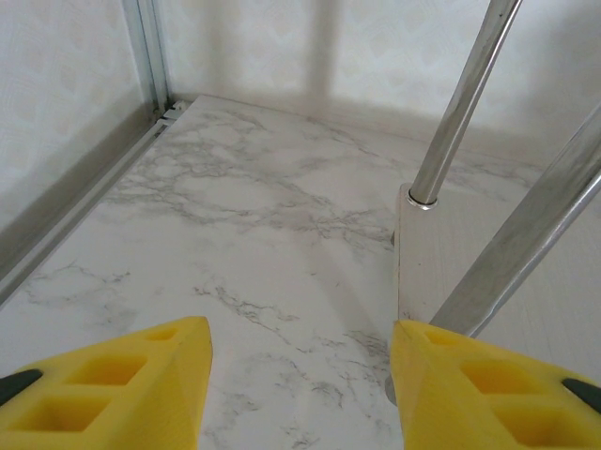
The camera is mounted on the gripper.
Question: Looking at this photo, is the spot at pixel <475, 101> farther from the camera than the spot at pixel <126, 40>? Return JSON.
Answer: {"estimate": false}

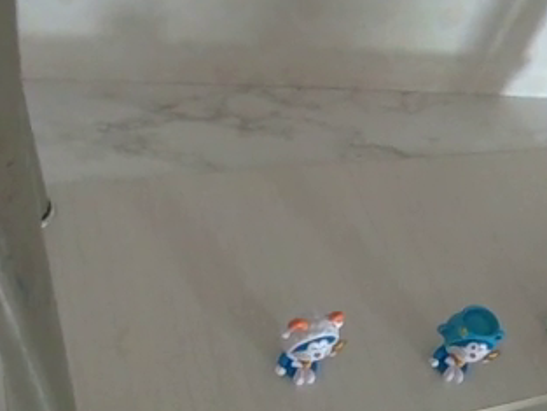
Question: Looking at this photo, is the spot at pixel <166, 313> farther from the camera than the spot at pixel <294, 35>? Return JSON.
Answer: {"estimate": false}

